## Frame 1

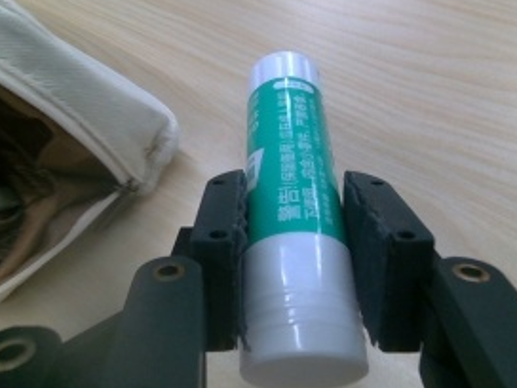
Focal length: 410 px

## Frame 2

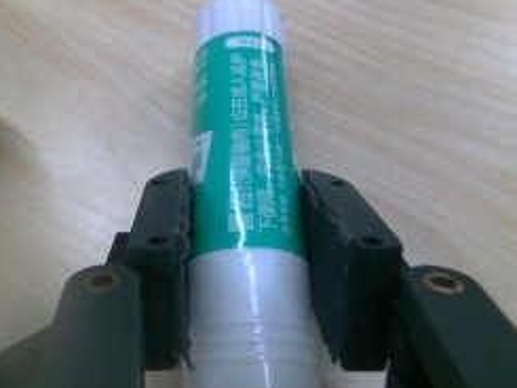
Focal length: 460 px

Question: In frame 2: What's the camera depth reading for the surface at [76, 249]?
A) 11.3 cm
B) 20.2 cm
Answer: A

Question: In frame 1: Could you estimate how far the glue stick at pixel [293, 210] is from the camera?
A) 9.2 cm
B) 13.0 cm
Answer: A

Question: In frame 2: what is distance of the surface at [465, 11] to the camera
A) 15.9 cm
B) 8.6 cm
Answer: A

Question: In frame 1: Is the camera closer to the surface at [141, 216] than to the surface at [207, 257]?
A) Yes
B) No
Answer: B

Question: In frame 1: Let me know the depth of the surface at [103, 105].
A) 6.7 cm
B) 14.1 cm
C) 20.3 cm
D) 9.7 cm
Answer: B

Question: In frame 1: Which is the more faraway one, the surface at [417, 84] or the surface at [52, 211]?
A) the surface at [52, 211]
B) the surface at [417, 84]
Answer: B

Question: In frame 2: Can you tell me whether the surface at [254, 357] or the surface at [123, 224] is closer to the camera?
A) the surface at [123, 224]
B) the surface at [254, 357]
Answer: B

